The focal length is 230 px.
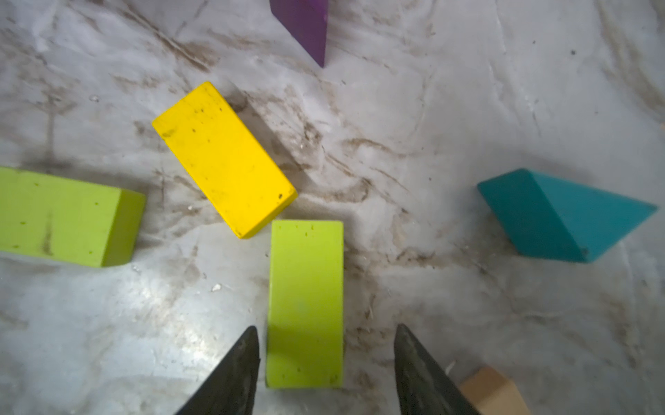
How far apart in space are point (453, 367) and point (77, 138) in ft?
0.66

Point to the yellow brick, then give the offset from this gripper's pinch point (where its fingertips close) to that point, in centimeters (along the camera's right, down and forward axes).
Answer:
[222,158], offset (-4.4, -6.9, 0.1)

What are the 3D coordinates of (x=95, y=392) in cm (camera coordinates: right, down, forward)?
(-9.7, 7.2, 9.6)

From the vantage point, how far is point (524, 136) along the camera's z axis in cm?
12.4

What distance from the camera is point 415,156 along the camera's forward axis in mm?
118

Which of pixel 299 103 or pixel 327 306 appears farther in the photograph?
pixel 299 103

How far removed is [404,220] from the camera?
0.373 feet

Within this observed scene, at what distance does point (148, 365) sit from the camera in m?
0.10

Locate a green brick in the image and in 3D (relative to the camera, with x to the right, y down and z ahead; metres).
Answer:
[306,287], at (-0.009, 0.030, 0.092)

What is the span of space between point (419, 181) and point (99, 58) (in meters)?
0.17

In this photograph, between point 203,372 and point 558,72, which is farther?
point 558,72

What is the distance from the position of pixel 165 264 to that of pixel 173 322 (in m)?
0.02

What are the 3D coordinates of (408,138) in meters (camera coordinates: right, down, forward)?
(0.042, -0.033, 0.119)

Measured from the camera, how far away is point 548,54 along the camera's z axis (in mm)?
131

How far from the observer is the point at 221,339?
0.334ft

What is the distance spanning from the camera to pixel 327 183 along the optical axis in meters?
0.11

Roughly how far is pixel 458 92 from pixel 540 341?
123mm

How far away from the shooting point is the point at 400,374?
0.288 feet
